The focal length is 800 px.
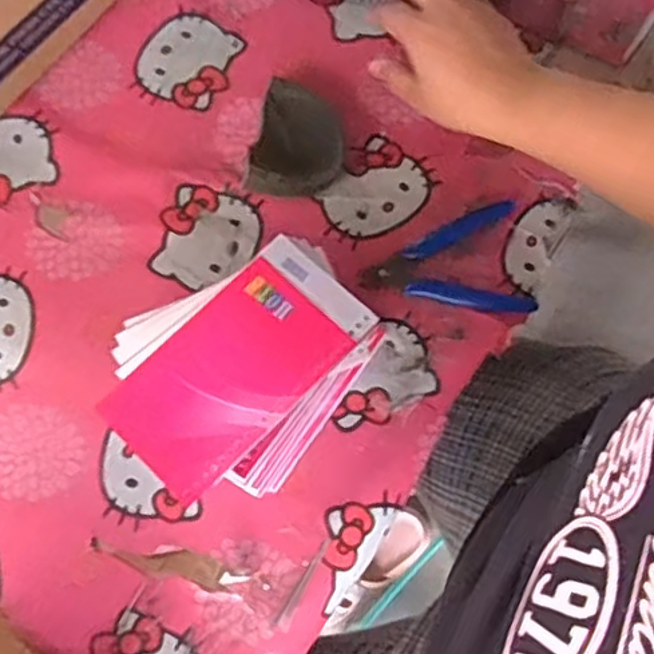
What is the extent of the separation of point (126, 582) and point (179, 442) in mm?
123

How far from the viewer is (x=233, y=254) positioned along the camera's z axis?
0.58m

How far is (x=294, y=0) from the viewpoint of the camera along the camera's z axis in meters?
0.65

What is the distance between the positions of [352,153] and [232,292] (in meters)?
0.18

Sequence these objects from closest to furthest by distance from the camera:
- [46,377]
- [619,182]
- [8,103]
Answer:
[619,182] < [46,377] < [8,103]

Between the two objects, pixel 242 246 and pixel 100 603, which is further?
pixel 242 246

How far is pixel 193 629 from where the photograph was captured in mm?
494

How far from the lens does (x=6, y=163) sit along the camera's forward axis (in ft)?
1.98

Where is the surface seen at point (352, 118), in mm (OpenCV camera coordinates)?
(19, -157, 613)

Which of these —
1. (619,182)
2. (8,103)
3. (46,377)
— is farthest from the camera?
(8,103)

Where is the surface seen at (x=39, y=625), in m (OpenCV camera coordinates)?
(-0.178, 0.185, 0.497)

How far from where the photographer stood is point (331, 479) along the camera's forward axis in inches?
20.75

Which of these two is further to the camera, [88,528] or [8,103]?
[8,103]

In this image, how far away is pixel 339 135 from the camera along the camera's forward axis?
605mm

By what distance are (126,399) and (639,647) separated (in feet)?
0.98

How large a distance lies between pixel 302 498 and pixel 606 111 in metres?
0.31

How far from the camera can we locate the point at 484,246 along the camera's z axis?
0.58 m

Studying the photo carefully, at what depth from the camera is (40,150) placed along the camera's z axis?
0.60 m

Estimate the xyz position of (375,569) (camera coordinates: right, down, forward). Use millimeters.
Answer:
(68, 342, 1126)

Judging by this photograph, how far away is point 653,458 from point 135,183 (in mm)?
428

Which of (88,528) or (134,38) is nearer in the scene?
(88,528)

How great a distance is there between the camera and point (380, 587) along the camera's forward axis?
1.14m

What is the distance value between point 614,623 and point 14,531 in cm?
39.3
